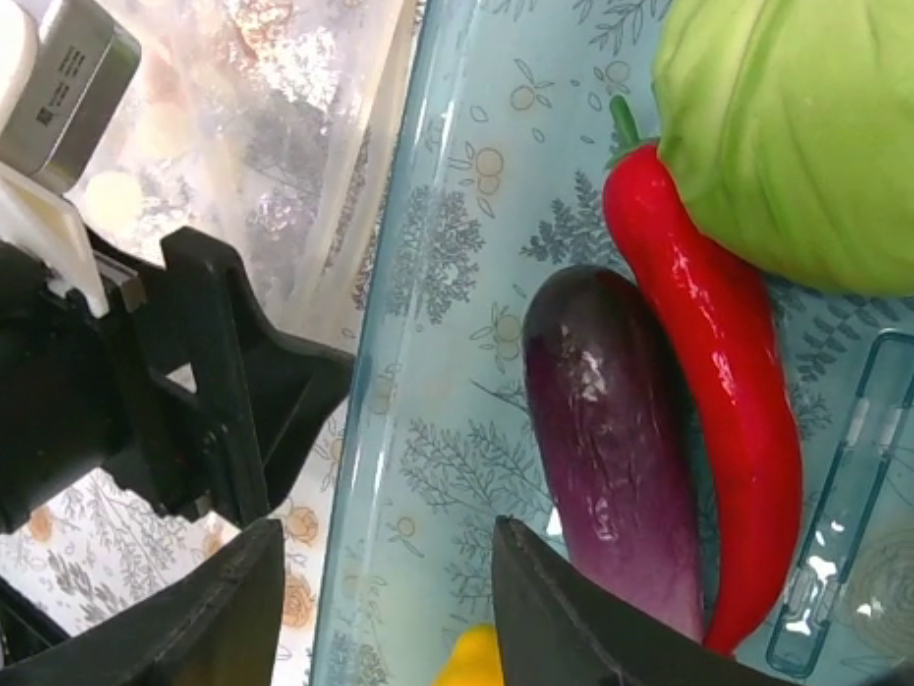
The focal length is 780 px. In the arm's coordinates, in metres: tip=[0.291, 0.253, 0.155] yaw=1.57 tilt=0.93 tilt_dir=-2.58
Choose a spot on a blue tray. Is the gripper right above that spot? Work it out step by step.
Blue tray: at (531, 44)
Spot straight below the gripper: (580, 469)
Offset right in the picture ≈ -0.038 m
Offset up in the picture ≈ 0.138 m
Picture right, in the arm's axes = (cos(yaw), sin(yaw)) = (cos(1.57), sin(1.57)) = (0.001, 1.000)
Picture up, in the arm's axes = (-sin(yaw), cos(yaw)) = (-1.000, 0.001)
Move = offset right * picture right + offset up * picture up = -0.038 * (0.001, 1.000) + 0.138 * (-1.000, 0.001) = (-0.138, -0.038) m
Goal = tip + move = (0.291, 0.253) + (-0.138, -0.038) = (0.153, 0.215) m
Distance to move = sqrt((-0.138)^2 + (-0.038)^2) = 0.143 m
Lined up (within 0.02 m)? 0.143 >= 0.02, so no
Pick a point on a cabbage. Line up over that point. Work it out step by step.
Cabbage: at (840, 93)
Spot straight below the gripper: (580, 469)
Offset right in the picture ≈ 0.067 m
Offset up in the picture ≈ 0.084 m
Picture right, in the arm's axes = (cos(yaw), sin(yaw)) = (cos(1.57), sin(1.57)) = (0.001, 1.000)
Picture up, in the arm's axes = (-sin(yaw), cos(yaw)) = (-1.000, 0.001)
Move = offset right * picture right + offset up * picture up = 0.067 * (0.001, 1.000) + 0.084 * (-1.000, 0.001) = (-0.084, 0.067) m
Goal = tip + move = (0.291, 0.253) + (-0.084, 0.067) = (0.207, 0.320) m
Distance to move = sqrt((-0.084)^2 + 0.067^2) = 0.107 m
Lined up already (within 0.02 m)? 0.107 >= 0.02, so no
